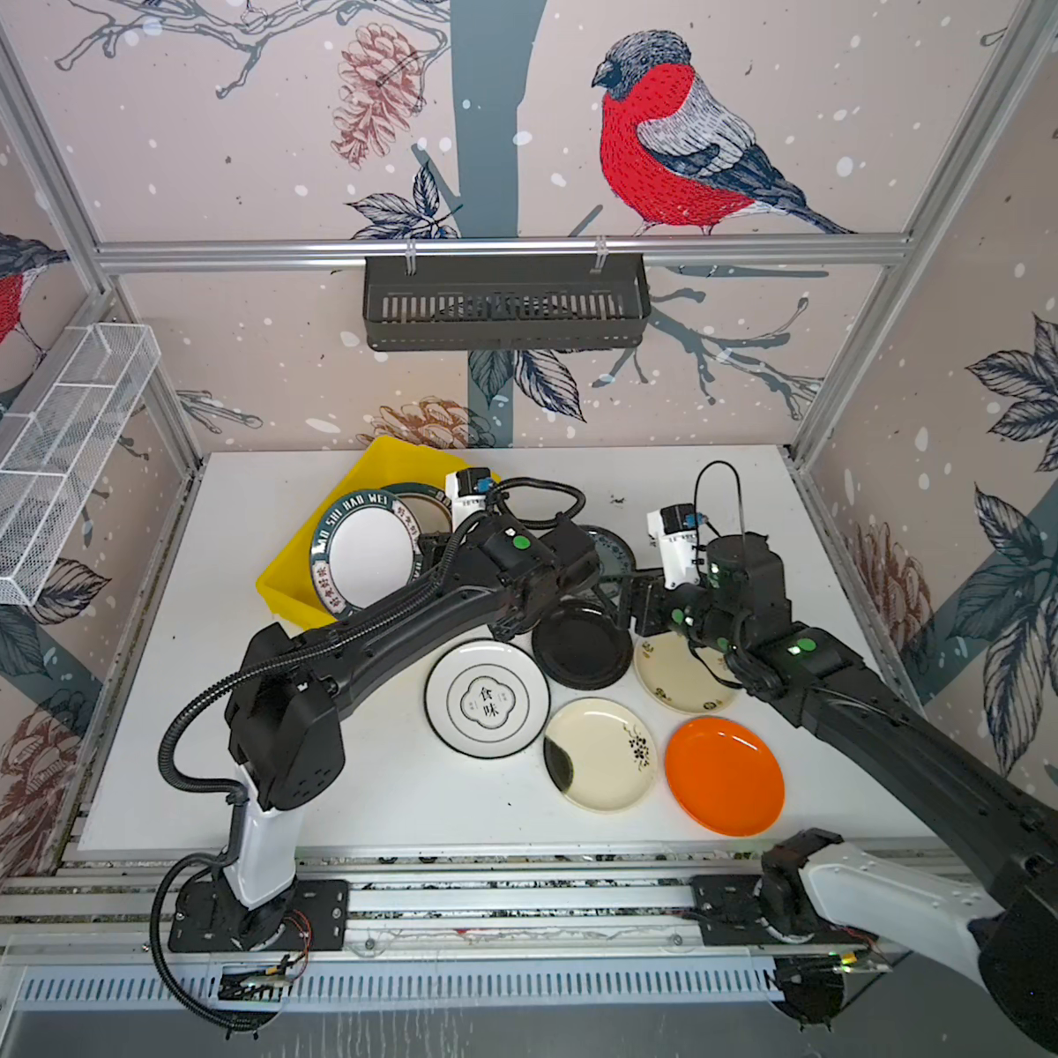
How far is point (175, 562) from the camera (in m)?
1.096
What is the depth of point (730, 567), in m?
0.611
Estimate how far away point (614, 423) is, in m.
1.246
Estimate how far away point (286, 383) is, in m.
1.175
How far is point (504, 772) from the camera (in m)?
0.853
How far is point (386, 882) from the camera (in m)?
0.778
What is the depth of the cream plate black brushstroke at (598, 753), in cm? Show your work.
Actual span: about 15.8 cm
Endpoints: (548, 778), (649, 728)
Span in pixels = sqrt((649 - 548)^2 + (778 - 728)^2) = 113 px
Focal length: about 640 px
Depth = focal length * actual span / span in pixels = 640 * 15.8 / 113 = 89.5 cm
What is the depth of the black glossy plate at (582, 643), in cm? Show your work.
Actual span: about 15.2 cm
Endpoints: (531, 643), (633, 643)
Span in pixels = 633 - 531 = 102 px
Depth = focal length * actual span / span in pixels = 640 * 15.2 / 102 = 95.4 cm
